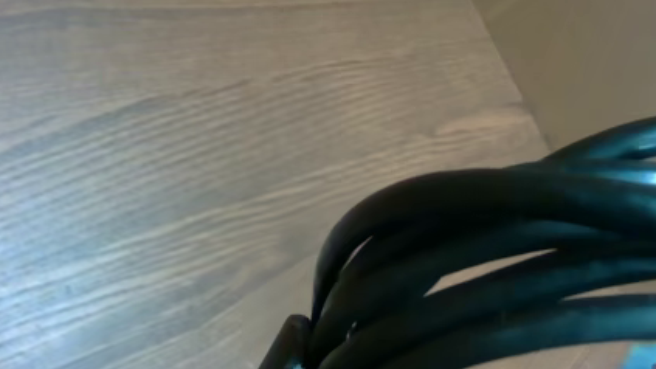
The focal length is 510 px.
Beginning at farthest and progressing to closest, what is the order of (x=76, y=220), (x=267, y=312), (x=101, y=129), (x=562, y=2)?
(x=562, y=2) > (x=267, y=312) > (x=101, y=129) > (x=76, y=220)

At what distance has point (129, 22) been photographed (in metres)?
0.49

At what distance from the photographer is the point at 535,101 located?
0.83 meters

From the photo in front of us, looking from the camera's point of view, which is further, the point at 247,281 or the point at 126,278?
the point at 247,281

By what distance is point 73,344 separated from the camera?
383mm

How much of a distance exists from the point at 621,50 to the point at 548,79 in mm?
117

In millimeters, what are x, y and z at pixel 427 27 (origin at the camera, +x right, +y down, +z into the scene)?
(151, -240, 755)

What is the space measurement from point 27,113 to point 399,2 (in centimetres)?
52.4

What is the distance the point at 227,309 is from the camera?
0.45 metres

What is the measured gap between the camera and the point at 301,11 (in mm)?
622

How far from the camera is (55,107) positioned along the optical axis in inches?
16.80

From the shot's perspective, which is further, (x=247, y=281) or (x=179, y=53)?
(x=179, y=53)

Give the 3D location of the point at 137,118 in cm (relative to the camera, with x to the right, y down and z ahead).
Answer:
(-17.4, -6.1, 46.3)

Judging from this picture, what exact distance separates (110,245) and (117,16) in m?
0.22

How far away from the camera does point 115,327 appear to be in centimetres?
40.1

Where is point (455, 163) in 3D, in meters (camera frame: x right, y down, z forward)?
(0.175, -0.029, 0.690)

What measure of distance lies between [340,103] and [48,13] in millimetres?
313

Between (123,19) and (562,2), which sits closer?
(123,19)

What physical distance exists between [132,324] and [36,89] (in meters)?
0.21

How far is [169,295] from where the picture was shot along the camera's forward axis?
0.43 meters

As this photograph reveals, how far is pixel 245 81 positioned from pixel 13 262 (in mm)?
276

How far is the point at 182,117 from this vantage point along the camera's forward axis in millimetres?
488

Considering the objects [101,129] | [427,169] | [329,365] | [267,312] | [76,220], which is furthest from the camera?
[427,169]
